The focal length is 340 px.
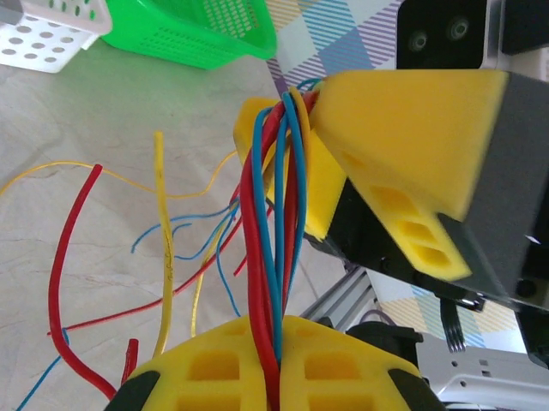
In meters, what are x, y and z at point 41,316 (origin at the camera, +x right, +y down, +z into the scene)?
(-0.163, 0.079, 0.238)

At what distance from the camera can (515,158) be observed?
2.86 inches

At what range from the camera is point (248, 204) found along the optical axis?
0.066 meters

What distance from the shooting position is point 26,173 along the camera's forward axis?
0.260m

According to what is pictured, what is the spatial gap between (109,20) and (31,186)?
144mm

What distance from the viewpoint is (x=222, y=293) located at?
37.9 cm

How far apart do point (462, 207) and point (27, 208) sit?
0.951 feet

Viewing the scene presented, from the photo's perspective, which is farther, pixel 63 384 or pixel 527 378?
pixel 527 378

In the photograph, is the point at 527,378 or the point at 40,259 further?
the point at 527,378

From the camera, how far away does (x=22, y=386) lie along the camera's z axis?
21.8cm

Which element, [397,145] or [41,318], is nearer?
[397,145]

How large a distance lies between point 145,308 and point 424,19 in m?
0.294

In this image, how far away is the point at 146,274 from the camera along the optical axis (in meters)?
0.313

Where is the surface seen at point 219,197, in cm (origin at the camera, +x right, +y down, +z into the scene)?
(-6.4, -1.2, 42.6)

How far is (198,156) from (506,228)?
379 millimetres

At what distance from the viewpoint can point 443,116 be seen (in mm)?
70

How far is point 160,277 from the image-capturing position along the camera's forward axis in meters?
0.324

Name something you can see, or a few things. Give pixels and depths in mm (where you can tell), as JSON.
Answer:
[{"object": "green basket", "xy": [197, 34], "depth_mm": 338}, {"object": "cables", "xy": [270, 257]}]
